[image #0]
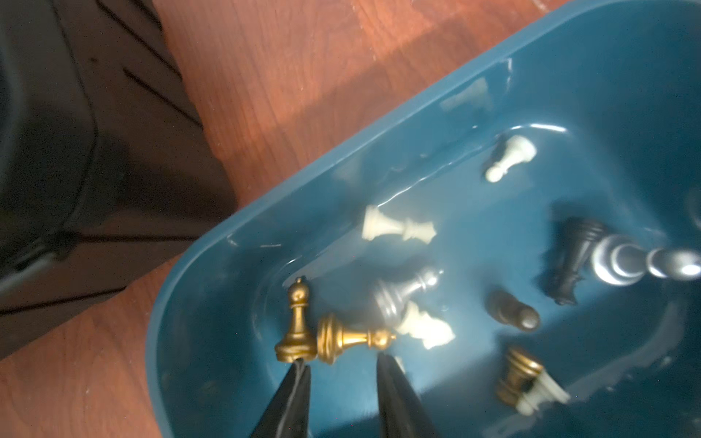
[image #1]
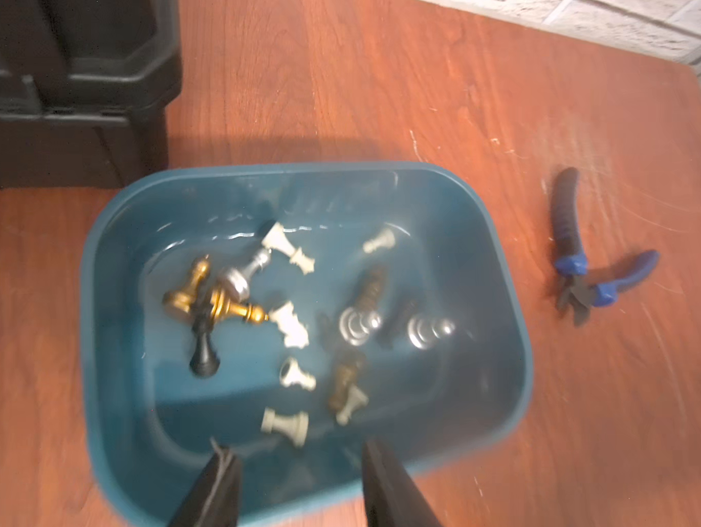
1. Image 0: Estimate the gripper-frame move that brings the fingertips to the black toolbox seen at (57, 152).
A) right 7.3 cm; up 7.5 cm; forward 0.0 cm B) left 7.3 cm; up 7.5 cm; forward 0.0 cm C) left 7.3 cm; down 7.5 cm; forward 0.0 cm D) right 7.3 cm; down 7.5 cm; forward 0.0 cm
B) left 7.3 cm; up 7.5 cm; forward 0.0 cm
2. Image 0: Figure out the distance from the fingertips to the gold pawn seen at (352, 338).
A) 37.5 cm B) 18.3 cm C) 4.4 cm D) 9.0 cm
C) 4.4 cm
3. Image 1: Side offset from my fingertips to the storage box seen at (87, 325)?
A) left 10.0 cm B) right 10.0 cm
A) left 10.0 cm
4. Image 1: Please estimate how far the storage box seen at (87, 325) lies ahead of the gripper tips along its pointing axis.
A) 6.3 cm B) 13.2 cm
A) 6.3 cm
